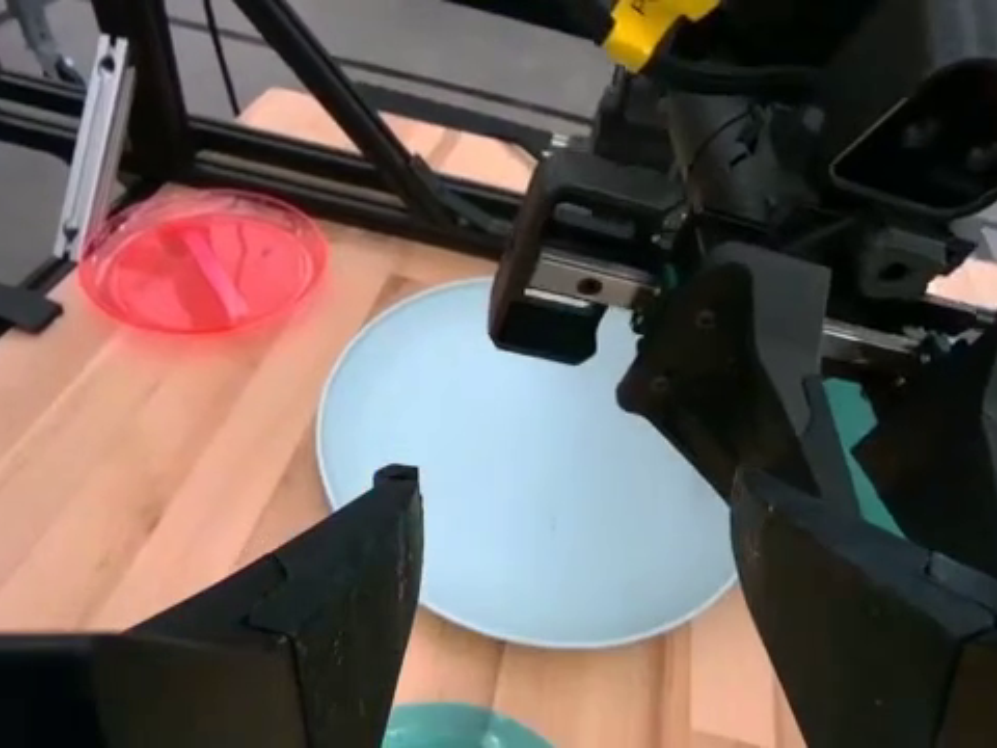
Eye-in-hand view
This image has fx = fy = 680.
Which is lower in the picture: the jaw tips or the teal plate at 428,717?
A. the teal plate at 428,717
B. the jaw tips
A
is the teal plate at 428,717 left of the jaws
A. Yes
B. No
A
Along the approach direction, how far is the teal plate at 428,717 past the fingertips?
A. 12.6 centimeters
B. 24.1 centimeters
A
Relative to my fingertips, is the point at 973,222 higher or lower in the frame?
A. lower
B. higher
B
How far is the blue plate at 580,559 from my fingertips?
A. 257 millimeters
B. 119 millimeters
A
